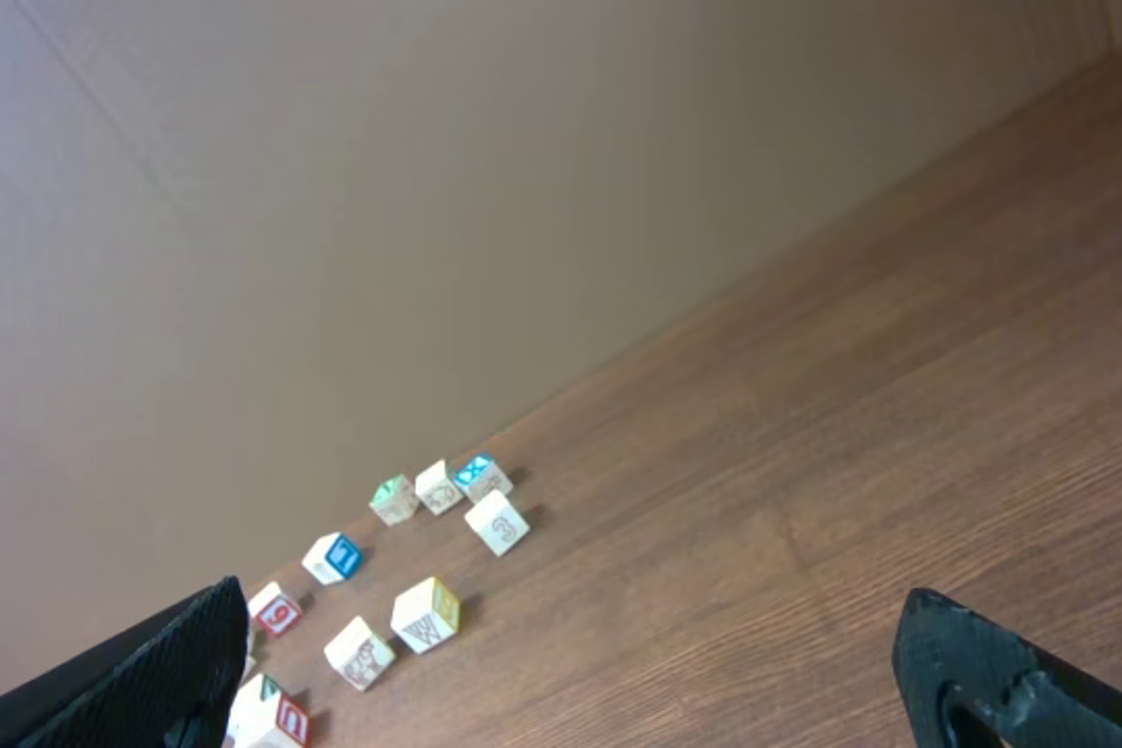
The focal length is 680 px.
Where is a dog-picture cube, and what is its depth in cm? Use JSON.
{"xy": [497, 520], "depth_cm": 47.1}
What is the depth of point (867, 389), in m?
0.401
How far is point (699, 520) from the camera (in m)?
0.392
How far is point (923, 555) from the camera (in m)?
0.292
